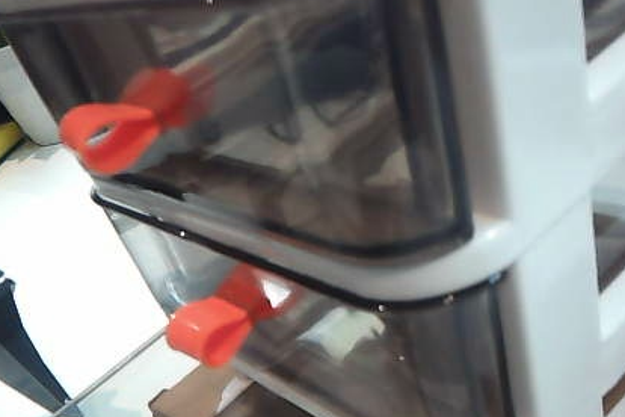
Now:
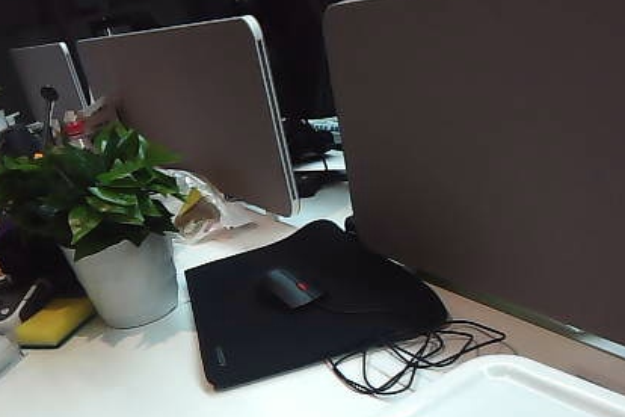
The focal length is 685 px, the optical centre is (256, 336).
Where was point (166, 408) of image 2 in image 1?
hidden
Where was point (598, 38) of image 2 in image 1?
out of view
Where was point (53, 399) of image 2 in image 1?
out of view
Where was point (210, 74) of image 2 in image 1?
out of view
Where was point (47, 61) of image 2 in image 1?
out of view
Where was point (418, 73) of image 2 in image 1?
out of view
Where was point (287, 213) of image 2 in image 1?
hidden
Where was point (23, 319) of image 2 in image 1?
out of view
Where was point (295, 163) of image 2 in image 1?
out of view
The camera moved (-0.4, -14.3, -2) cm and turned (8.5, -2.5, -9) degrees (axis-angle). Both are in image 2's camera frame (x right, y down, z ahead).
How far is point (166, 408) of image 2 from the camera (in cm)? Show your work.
Match in image 1: hidden, so can't triangulate
Depth ≈ 76.5 cm
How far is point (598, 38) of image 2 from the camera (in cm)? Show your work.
Match in image 1: out of view, so can't triangulate
Depth ≈ 54.3 cm
